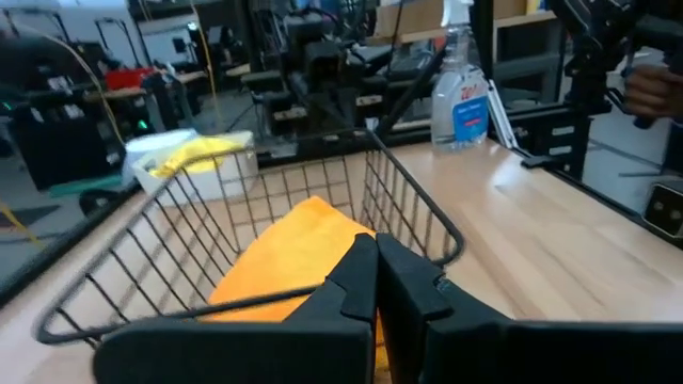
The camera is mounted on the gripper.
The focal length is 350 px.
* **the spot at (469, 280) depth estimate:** 33.6 centimetres.
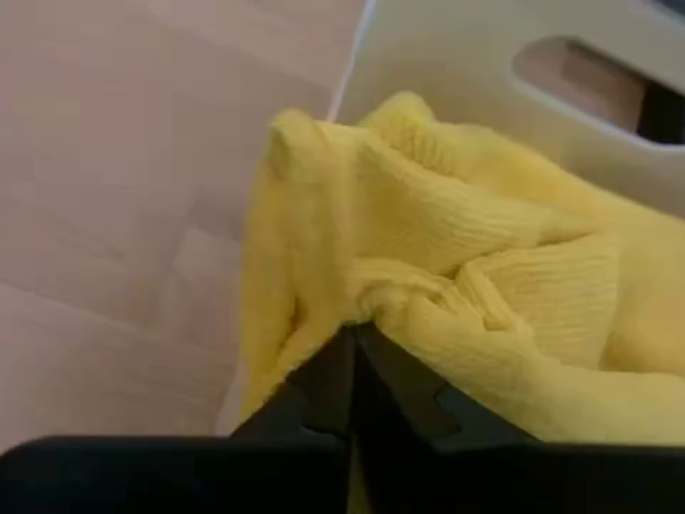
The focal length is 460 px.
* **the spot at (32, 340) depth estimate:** 12.6 centimetres.
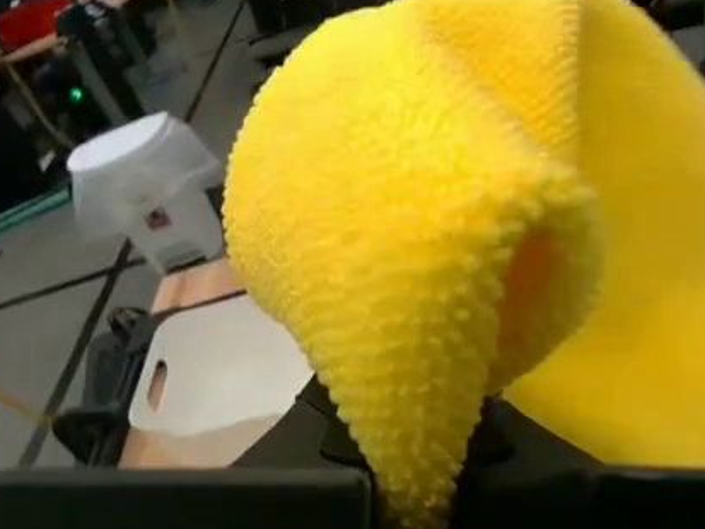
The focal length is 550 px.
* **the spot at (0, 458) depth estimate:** 202.1 centimetres.
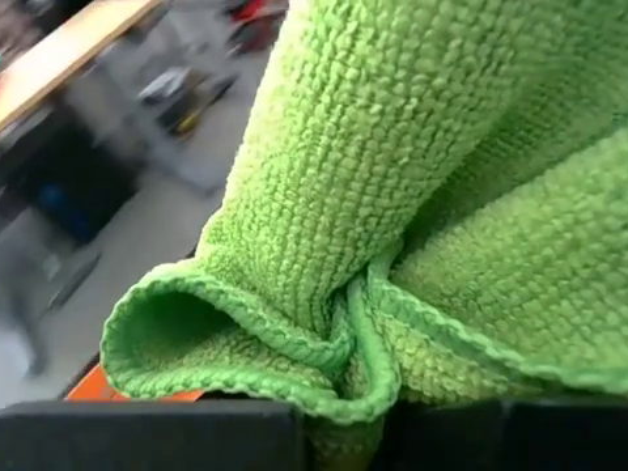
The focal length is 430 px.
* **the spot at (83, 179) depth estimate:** 216.8 centimetres.
